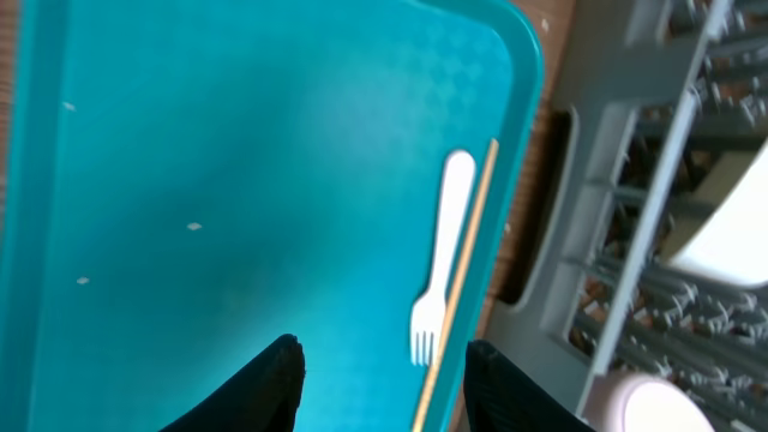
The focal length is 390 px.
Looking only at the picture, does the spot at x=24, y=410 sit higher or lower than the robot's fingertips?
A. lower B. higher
A
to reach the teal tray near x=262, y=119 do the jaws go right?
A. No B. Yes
A
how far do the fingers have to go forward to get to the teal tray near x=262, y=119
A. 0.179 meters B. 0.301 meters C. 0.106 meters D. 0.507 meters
A
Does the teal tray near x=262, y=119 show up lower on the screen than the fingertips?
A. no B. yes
A
